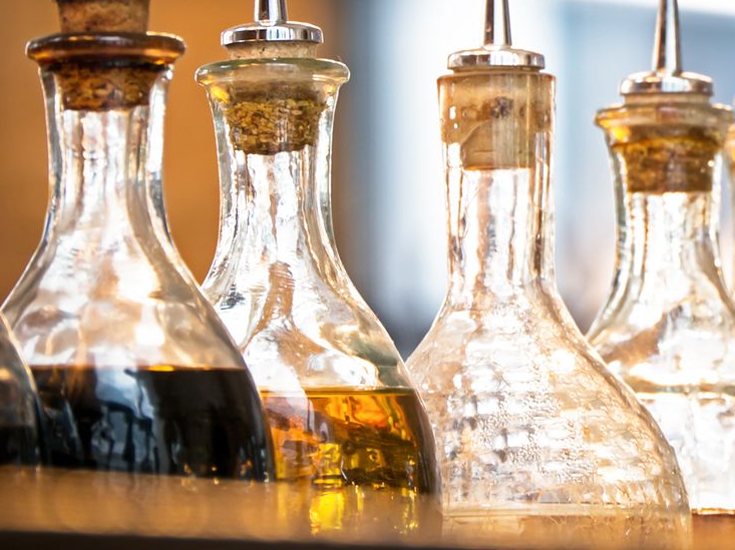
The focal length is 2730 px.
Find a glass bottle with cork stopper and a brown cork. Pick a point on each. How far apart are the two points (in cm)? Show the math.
Glass bottle with cork stopper: at (304, 280), depth ≈ 74.1 cm
Brown cork: at (495, 116), depth ≈ 76.0 cm
Difference in the image plane ≈ 6.8 cm
Depth difference = 76.0 − 74.1 = 1.9 cm
Total distance = √(difference in the image plane² + depth difference²) = √(6.8² + 1.9²) = 7.1 cm
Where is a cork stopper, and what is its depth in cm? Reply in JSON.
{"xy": [103, 26], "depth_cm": 67.5}
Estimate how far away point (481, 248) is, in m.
0.771
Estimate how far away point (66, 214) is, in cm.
69.0
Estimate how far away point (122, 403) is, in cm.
65.7
